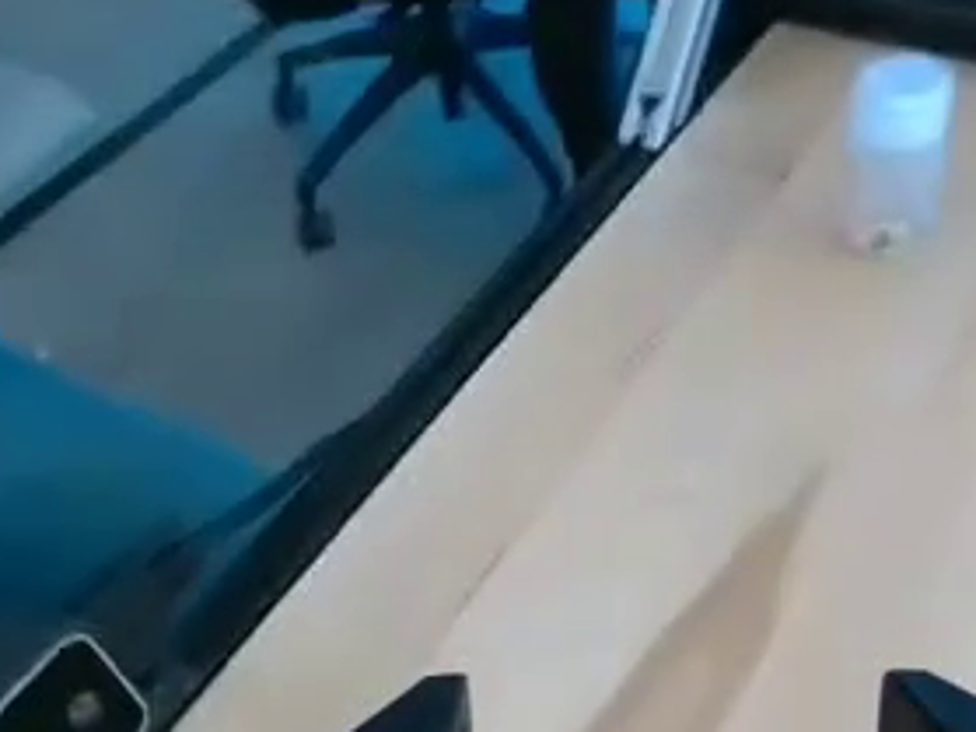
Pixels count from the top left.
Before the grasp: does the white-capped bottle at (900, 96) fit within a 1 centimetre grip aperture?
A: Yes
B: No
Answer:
B: No
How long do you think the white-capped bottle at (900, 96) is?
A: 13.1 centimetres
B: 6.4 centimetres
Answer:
B: 6.4 centimetres
